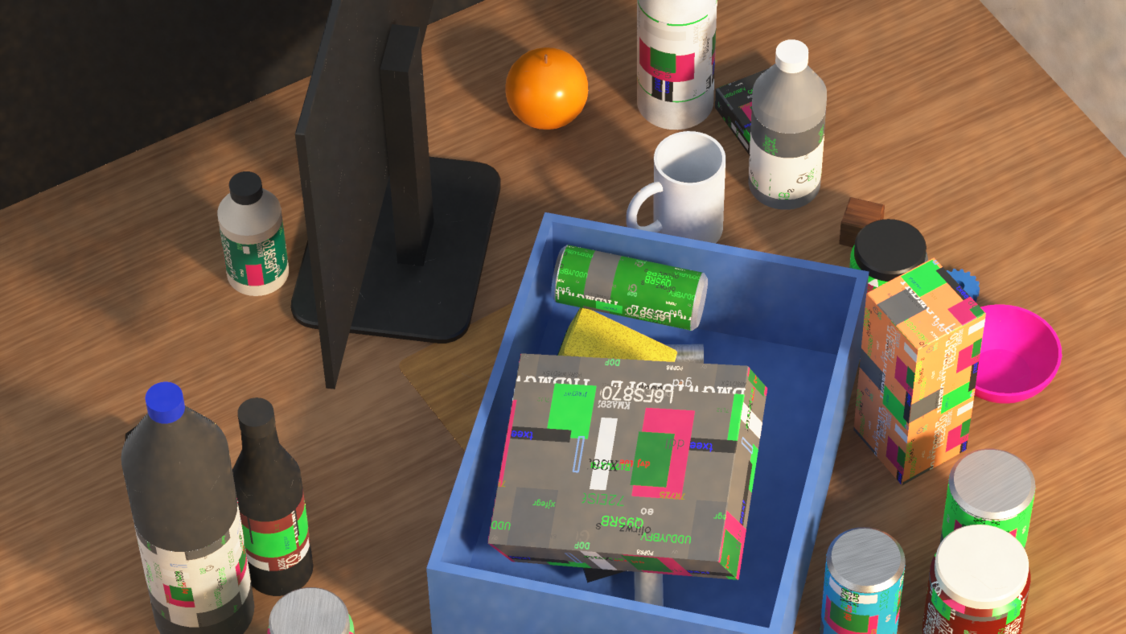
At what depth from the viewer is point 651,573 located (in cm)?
278.5

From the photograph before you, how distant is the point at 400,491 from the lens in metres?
2.88

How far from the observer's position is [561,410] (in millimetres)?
2742

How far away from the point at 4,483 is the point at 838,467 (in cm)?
75.2

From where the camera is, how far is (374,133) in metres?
2.83

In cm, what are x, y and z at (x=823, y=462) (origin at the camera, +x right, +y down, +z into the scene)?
(22.5, 12.5, 276.6)

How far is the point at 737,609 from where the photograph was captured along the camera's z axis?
2.79m

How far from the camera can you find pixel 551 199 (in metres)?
3.09

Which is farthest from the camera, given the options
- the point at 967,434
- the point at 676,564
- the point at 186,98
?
the point at 186,98

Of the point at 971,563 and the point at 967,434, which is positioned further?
the point at 967,434

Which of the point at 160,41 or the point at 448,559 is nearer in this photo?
the point at 448,559

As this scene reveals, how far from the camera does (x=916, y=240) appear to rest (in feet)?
9.61

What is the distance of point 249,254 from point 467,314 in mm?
210

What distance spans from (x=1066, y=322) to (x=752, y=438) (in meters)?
0.42

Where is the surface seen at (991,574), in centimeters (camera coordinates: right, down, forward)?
(35.8, 21.5, 267.7)

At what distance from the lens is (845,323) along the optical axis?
111.62 inches

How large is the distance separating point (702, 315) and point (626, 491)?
317mm
